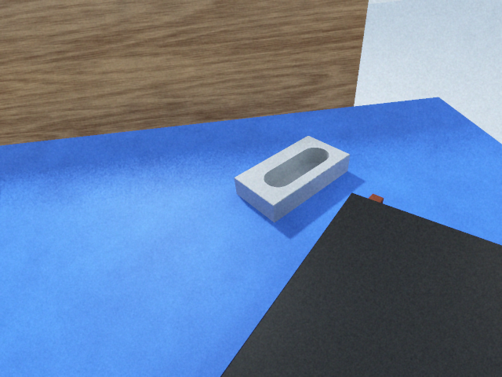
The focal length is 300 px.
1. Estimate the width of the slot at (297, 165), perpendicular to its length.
~0.03m
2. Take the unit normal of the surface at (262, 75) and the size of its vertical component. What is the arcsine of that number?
~0°
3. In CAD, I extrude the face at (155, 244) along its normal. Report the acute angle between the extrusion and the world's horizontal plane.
~90°
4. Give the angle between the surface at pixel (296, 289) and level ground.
~0°
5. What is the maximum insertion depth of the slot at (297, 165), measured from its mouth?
~0.02m
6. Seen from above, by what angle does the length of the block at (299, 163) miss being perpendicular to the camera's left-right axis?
~55°
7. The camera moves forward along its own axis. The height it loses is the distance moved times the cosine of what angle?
~50°
